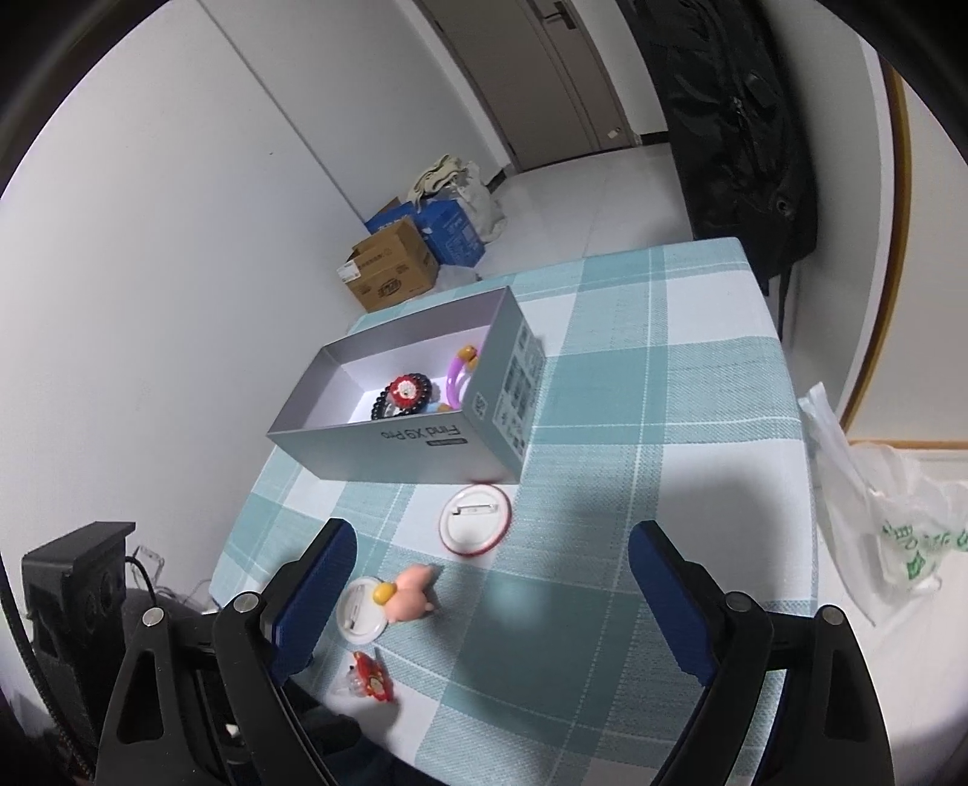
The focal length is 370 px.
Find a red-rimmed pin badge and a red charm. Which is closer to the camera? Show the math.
Red-rimmed pin badge: at (477, 520), depth ≈ 18.8 cm
Red charm: at (368, 676), depth ≈ 14.1 cm
Compare the depths: 14.1 < 18.8
Answer: red charm
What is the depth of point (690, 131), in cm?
26.1
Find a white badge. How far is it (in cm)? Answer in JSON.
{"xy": [362, 609], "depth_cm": 18.1}
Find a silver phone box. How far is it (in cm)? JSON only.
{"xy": [418, 445], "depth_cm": 18.4}
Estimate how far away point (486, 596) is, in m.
0.161
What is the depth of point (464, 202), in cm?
130.3
